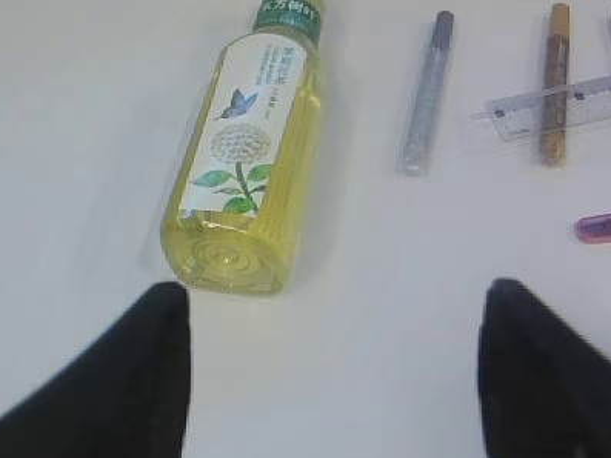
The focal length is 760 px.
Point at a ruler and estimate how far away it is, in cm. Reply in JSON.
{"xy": [594, 100], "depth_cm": 45.7}
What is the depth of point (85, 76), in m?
0.486
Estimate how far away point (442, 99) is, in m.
0.469
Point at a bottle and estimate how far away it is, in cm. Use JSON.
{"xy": [230, 234], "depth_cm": 34.7}
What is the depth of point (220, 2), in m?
0.528
